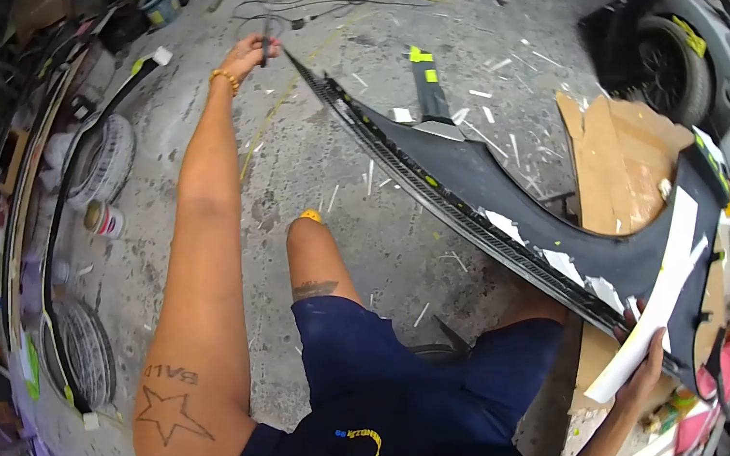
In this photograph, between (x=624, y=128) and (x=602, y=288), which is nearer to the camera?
(x=602, y=288)

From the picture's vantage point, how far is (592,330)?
18.02 inches

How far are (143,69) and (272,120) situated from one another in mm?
841

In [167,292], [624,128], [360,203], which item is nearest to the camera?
[167,292]

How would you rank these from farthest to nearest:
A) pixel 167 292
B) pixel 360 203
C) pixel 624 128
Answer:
pixel 360 203 → pixel 624 128 → pixel 167 292

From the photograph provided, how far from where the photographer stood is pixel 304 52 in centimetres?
134.2

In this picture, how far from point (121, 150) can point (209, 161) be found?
52.42 inches

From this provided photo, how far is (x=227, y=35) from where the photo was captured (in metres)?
1.41

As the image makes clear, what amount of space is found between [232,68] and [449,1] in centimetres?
165.0

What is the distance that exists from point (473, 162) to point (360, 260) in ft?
2.03

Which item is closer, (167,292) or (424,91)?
(167,292)

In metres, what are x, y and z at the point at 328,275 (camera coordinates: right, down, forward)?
(-0.067, 0.088, 0.536)

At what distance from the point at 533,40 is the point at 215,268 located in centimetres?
194.5

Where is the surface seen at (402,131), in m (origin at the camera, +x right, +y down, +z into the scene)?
(0.074, -0.190, 0.563)

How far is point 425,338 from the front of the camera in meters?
1.03

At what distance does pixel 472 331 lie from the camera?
0.99 metres

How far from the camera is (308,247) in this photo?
1.813 ft

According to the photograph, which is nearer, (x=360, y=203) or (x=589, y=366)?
(x=589, y=366)

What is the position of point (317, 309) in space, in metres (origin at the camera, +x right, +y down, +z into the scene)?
(-0.083, 0.146, 0.509)

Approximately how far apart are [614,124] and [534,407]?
1063 millimetres

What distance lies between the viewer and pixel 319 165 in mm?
1166

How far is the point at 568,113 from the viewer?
567mm

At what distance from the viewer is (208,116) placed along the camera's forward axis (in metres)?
0.36
